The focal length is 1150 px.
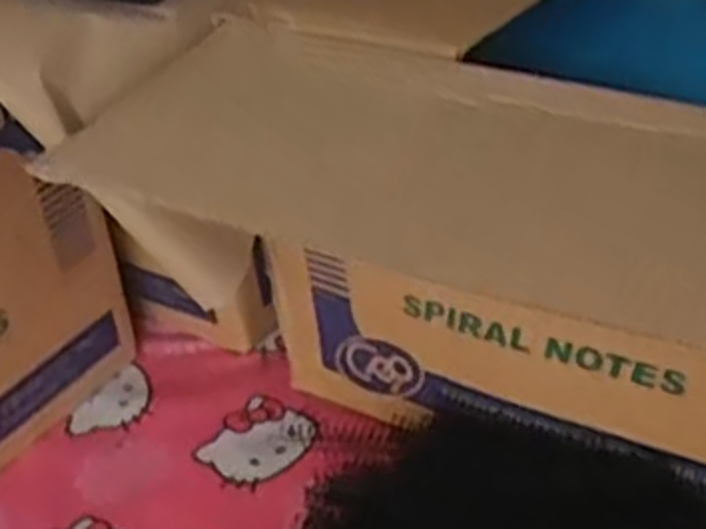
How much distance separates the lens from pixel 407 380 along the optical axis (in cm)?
78.9

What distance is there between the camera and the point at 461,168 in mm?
620

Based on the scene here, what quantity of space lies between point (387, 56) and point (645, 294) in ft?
0.634

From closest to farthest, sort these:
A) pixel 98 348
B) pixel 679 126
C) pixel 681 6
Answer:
pixel 679 126 < pixel 681 6 < pixel 98 348

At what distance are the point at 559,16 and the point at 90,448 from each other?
0.447m

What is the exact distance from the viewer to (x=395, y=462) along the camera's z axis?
28.55 inches

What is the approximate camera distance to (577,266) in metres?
0.626

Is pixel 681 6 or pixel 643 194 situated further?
pixel 681 6

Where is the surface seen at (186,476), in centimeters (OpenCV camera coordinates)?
(-11.3, 14.5, 80.4)

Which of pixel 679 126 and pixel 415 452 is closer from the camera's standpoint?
pixel 679 126

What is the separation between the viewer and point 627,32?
30.65 inches

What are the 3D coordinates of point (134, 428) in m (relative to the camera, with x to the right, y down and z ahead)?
(-0.157, 0.118, 0.853)

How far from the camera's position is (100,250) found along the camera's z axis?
84.5 cm

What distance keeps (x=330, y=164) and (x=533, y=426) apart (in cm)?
21.9

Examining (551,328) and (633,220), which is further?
(551,328)

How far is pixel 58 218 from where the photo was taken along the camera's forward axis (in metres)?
0.795

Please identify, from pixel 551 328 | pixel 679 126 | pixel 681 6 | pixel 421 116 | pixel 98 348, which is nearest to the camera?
pixel 679 126

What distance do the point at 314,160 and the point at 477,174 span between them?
10.0cm

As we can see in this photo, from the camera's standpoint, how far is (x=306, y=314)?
0.804 meters

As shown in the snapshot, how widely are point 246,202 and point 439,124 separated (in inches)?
5.54

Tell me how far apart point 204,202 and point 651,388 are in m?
0.286

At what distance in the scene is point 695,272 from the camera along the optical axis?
589mm

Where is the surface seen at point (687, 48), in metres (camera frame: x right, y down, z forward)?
(0.228, -0.147, 0.762)
